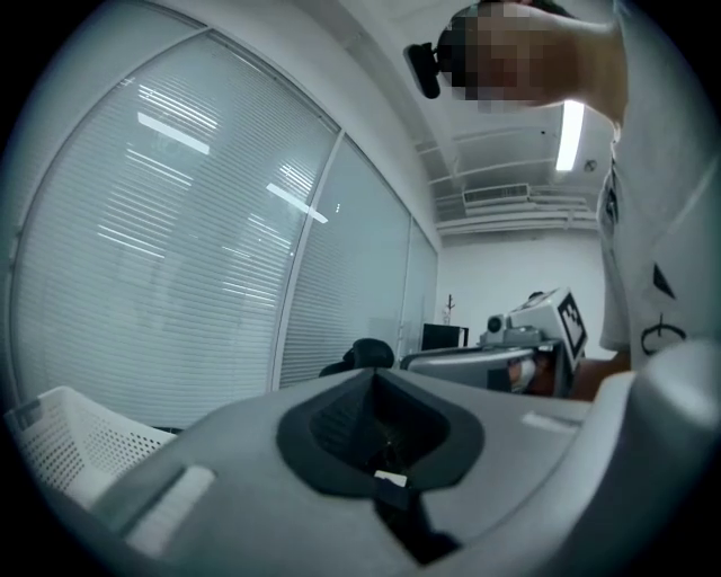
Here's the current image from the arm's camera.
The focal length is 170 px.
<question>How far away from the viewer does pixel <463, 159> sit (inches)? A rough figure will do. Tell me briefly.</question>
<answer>Pixel <463, 159> is at a depth of 70 inches.</answer>
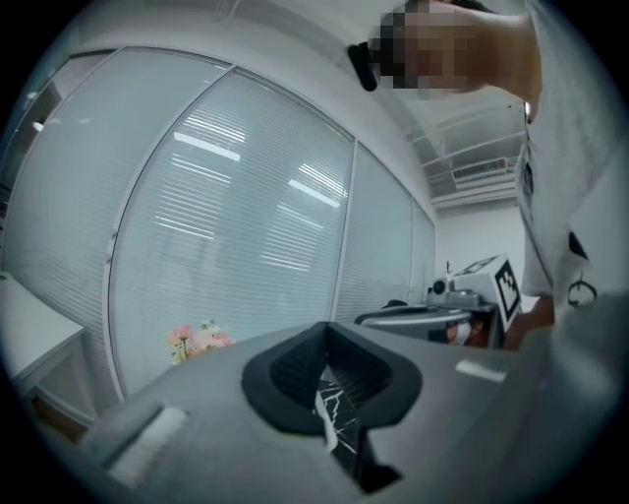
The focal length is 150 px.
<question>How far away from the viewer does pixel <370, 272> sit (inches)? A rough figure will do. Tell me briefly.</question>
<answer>Pixel <370, 272> is at a depth of 43 inches.</answer>
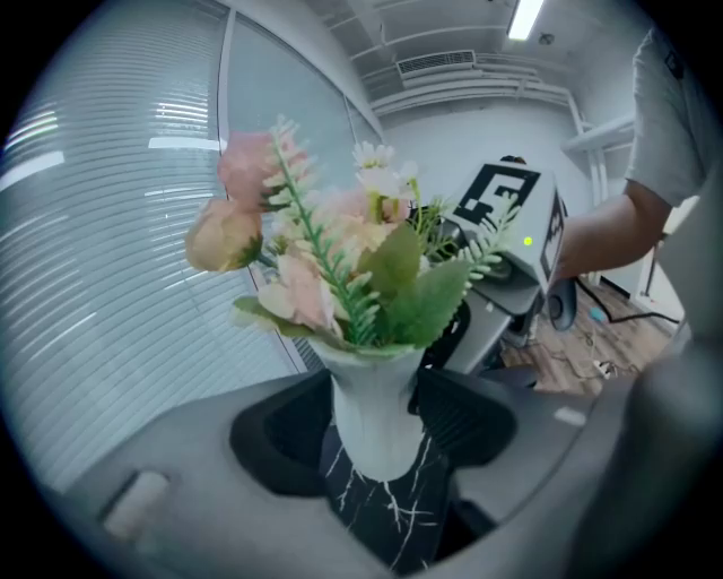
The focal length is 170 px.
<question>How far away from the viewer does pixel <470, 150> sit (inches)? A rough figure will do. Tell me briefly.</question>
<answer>Pixel <470, 150> is at a depth of 67 inches.</answer>
